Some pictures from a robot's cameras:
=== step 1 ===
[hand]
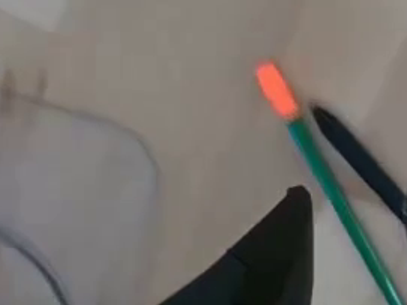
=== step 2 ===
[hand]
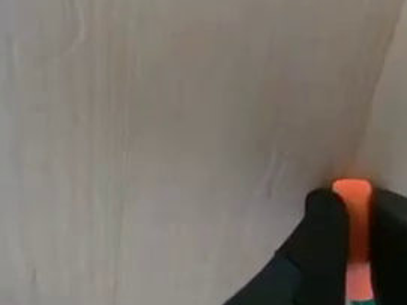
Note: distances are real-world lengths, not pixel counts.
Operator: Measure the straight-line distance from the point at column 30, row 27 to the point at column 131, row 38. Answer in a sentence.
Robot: That's roughly 1.9 centimetres.
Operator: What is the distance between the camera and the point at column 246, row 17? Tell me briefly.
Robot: Approximately 9.3 centimetres.
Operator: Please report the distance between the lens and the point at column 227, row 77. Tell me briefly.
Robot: 9.9 centimetres, roughly.
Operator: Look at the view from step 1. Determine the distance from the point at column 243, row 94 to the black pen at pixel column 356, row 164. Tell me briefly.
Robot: Just about 5.9 centimetres.
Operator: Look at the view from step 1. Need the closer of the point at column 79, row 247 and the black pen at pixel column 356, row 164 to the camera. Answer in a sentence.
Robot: The black pen at pixel column 356, row 164 is closer to the camera.
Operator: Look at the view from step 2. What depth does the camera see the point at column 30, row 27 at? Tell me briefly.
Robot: About 10.3 centimetres.
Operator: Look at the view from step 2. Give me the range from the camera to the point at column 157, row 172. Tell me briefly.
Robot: About 11.2 centimetres from the camera.
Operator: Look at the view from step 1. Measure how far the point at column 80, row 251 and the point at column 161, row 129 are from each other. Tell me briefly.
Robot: Roughly 7.9 centimetres in a straight line.
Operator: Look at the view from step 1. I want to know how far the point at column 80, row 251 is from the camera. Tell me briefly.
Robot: About 26.7 centimetres.
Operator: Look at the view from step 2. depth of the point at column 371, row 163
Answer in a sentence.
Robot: Its depth is about 10.1 centimetres.
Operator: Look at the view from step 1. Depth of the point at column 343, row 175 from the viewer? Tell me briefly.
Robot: Roughly 22.2 centimetres from the viewpoint.
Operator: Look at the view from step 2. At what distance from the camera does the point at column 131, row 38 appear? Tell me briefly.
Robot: Looks like 9.9 centimetres.
